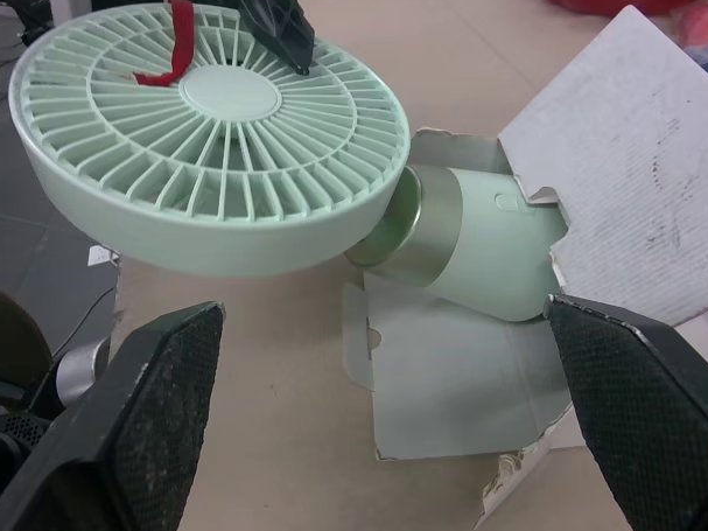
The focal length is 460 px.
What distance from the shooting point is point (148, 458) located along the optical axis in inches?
2.44

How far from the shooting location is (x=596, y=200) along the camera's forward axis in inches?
7.19

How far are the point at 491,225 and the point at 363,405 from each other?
11.4cm

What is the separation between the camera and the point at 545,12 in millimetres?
511

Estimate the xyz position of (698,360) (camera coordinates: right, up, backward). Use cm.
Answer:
(5.0, -1.4, -6.6)

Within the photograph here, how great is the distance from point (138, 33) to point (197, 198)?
9.7 cm

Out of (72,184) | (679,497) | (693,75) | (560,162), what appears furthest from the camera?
(560,162)

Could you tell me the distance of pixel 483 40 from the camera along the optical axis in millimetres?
485

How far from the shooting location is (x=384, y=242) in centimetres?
21.5

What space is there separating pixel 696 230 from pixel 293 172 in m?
0.13

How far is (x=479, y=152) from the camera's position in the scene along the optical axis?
26.8 centimetres

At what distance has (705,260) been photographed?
0.461 ft

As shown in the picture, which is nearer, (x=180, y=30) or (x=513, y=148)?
(x=180, y=30)

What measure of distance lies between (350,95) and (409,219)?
6.0 centimetres

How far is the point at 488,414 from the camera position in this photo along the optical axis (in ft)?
0.76

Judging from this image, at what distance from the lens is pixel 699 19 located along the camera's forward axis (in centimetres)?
41.6

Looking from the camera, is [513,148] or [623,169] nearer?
[623,169]

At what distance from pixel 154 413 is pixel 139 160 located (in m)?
0.10

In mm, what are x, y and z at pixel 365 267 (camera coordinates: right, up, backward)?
(6, -1, -227)

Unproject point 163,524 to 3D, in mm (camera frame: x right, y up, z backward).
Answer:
(-28, -38, -66)

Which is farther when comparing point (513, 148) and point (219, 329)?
point (513, 148)

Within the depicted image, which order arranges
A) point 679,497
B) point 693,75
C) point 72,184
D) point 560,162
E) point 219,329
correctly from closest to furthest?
1. point 679,497
2. point 219,329
3. point 72,184
4. point 693,75
5. point 560,162

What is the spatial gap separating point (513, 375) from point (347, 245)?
138 millimetres
